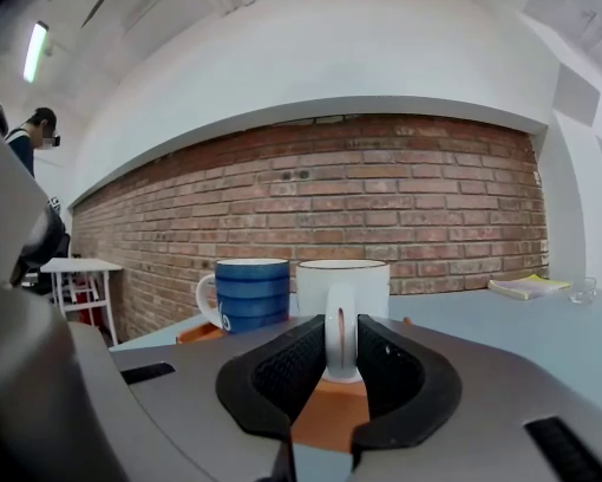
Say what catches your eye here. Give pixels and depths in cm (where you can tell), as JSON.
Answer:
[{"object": "yellow notepad", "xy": [528, 285]}, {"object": "brick wall", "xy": [341, 202], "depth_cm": 59.3}, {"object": "white side table", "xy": [82, 265]}, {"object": "blue cup", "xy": [250, 293], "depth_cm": 14.9}, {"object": "small glass", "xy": [588, 291]}]

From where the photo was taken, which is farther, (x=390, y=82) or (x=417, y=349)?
(x=390, y=82)

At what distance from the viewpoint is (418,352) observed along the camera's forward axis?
57 millimetres

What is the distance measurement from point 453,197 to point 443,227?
118 mm

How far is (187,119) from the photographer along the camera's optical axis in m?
0.70

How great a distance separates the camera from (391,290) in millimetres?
531

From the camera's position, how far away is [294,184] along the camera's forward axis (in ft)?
2.13

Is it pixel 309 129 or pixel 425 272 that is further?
pixel 309 129

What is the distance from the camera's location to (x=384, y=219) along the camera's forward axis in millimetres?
546

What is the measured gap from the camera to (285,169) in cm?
66.6

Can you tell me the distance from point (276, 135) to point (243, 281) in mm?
717

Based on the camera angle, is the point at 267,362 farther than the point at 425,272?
No

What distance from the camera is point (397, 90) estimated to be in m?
0.41

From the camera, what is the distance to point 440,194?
48.3 cm

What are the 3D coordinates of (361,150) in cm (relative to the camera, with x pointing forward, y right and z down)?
(57.5, 21.1, -33.0)

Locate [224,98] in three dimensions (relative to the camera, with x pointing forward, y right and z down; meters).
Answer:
(0.629, -0.351, -0.590)

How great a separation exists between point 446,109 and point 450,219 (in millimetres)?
402

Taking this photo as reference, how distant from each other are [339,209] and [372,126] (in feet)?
1.15
